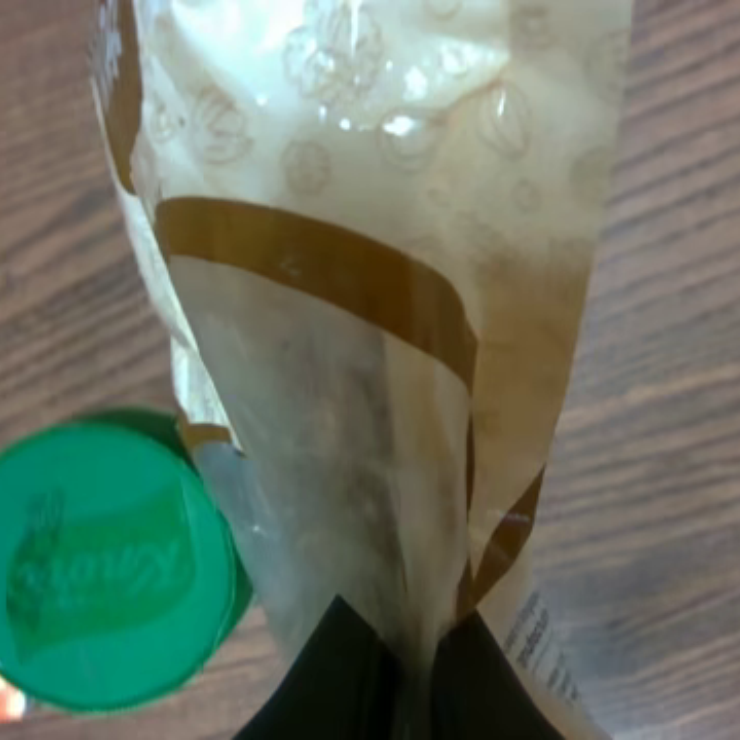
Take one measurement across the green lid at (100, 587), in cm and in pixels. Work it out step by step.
Real size ~ 6.4 cm
Endpoints: (27, 439), (156, 698)
Size in the image = sqrt((156 - 27)**2 + (698 - 439)**2) = 289 px
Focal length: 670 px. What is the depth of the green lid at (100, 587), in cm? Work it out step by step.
Depth = focal length * real size / size in the image = 670 * 6.4 / 289 = 14.8 cm
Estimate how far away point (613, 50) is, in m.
0.214
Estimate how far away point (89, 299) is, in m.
0.227
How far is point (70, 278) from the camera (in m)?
0.227
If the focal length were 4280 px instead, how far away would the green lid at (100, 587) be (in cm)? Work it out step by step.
Depth = focal length * real size / size in the image = 4280 * 6.4 / 289 = 94.8 cm
